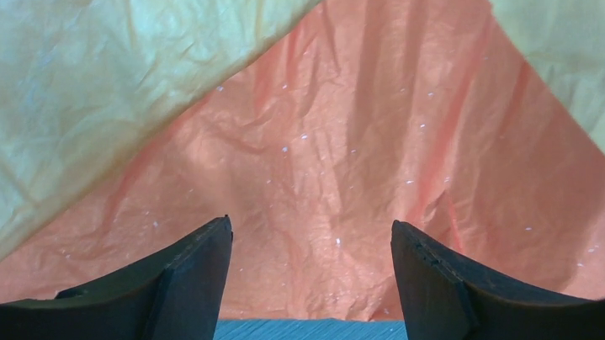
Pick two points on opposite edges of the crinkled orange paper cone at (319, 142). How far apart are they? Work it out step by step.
Real span ≈ 19.6 cm
Edge pixels: (319, 5), (319, 317)
Span in pixels = 317 − 5 = 312 px
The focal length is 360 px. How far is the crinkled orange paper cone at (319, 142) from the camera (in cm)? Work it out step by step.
Depth = focal length × real span / span in pixels = 360 × 19.6 / 312 = 22.6 cm
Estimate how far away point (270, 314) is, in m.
0.223
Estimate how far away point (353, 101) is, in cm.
23.4
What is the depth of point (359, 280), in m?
0.247
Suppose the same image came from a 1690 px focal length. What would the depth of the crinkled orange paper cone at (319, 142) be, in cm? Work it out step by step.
Depth = focal length × real span / span in pixels = 1690 × 19.6 / 312 = 106.2 cm
